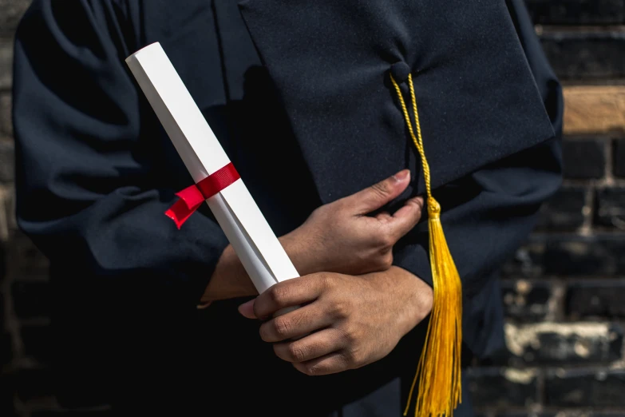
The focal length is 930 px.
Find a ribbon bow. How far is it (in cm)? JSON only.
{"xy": [200, 193], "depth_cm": 63.0}
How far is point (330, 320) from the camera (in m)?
0.63
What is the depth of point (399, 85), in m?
0.67
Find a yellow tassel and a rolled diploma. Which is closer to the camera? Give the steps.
Yellow tassel: at (444, 305), depth: about 69.7 cm
Rolled diploma: at (205, 164), depth: about 61.7 cm
Compare the depths: 61.7 < 69.7
Answer: rolled diploma
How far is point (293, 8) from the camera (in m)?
0.66
